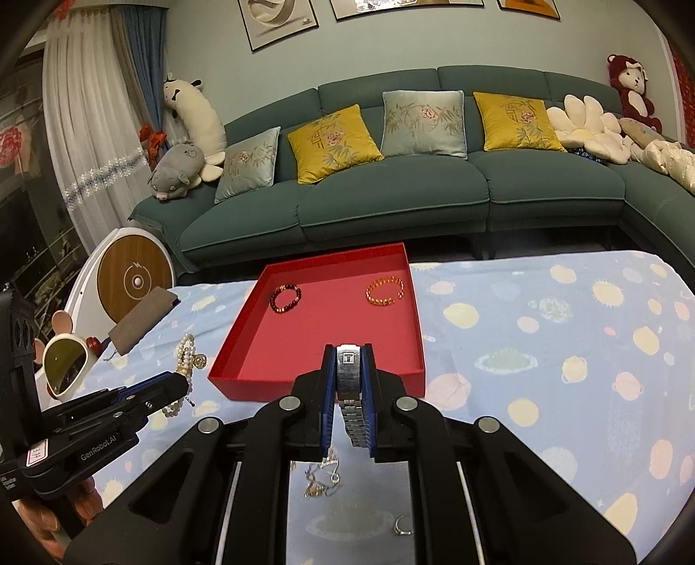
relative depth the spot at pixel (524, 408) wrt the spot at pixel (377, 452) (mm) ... 136
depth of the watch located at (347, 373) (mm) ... 104
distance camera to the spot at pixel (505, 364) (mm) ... 243
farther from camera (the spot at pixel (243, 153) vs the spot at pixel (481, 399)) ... spot at pixel (243, 153)
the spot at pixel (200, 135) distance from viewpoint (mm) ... 1459
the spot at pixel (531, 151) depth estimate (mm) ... 848
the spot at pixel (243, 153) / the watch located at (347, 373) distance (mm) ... 1523
